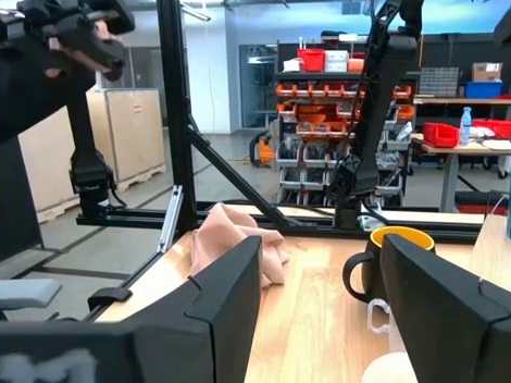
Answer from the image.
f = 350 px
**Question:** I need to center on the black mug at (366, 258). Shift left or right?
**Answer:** right

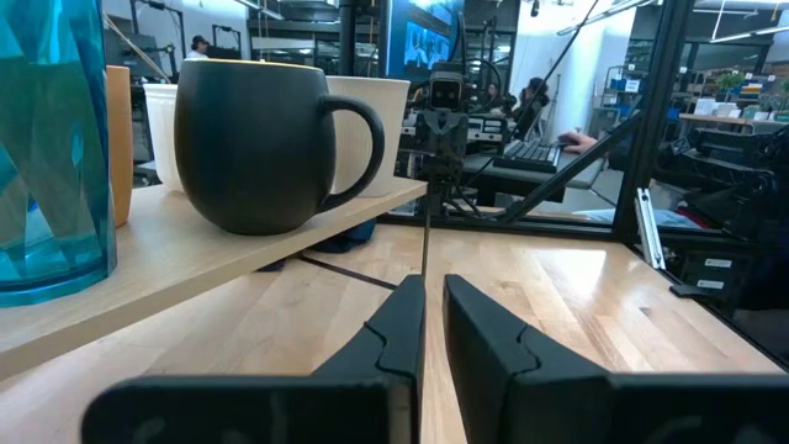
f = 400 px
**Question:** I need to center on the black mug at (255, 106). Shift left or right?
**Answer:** left

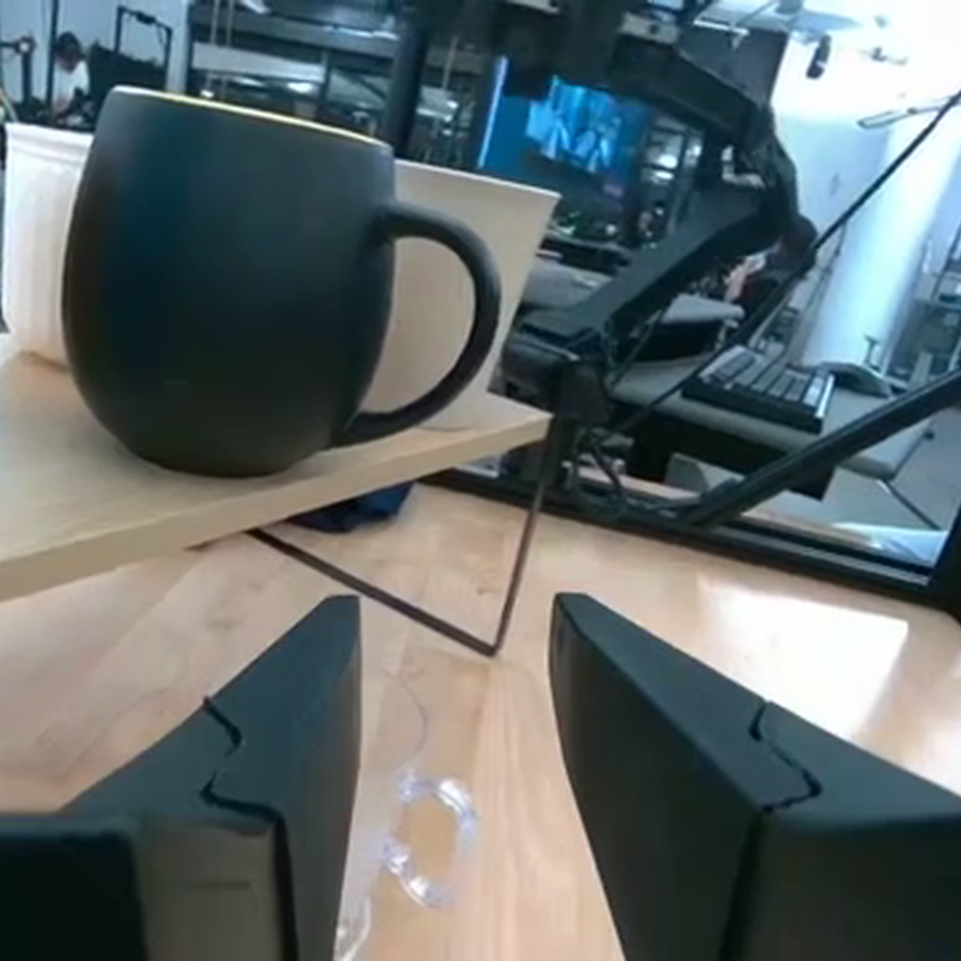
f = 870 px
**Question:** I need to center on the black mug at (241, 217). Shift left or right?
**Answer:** left

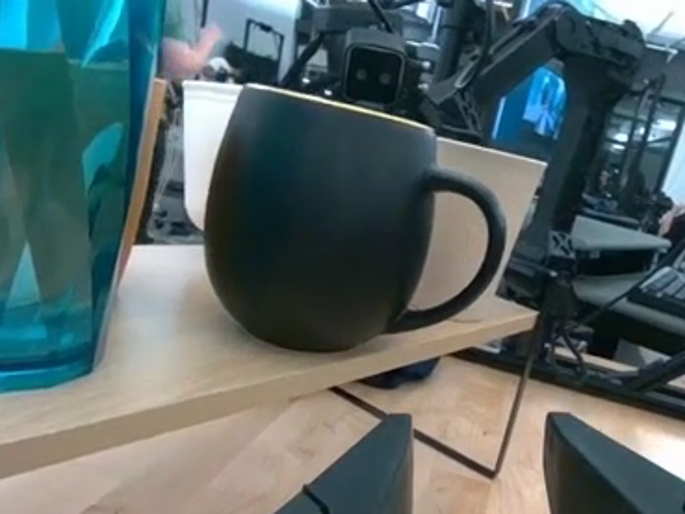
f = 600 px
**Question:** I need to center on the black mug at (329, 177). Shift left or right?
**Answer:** left

